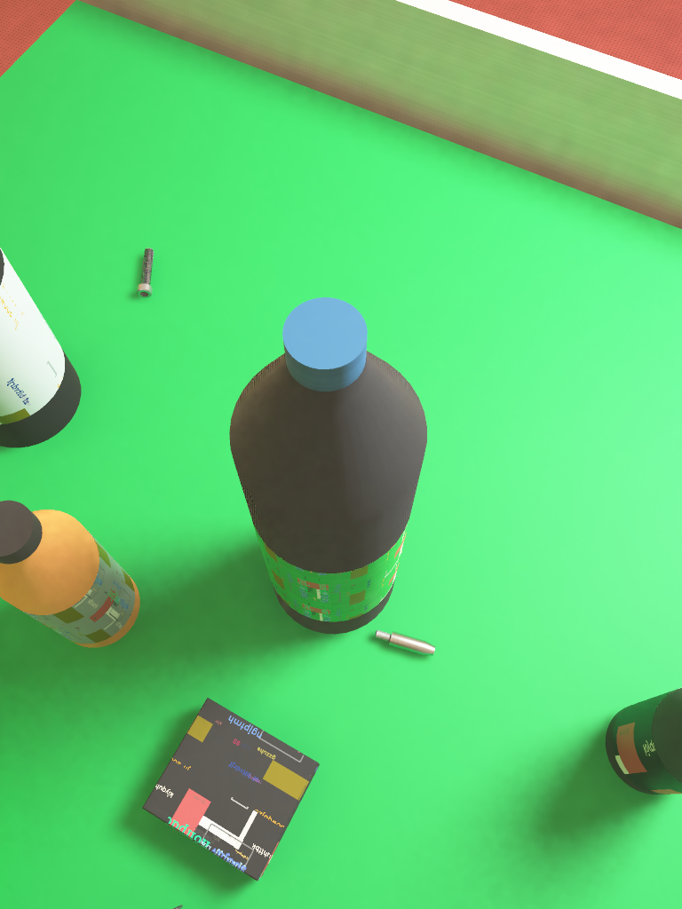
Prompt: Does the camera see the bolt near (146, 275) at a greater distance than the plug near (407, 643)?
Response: yes

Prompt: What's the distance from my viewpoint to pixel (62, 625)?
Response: Maybe 18.5 inches.

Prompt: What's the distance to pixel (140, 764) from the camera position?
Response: Roughly 20.0 inches from the viewpoint.

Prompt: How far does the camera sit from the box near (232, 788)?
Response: Its depth is about 18.8 inches.

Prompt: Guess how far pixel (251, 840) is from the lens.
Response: Maybe 18.3 inches.

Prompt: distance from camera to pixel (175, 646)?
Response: About 21.2 inches.

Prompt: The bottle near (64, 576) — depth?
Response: It's 16.8 inches away.

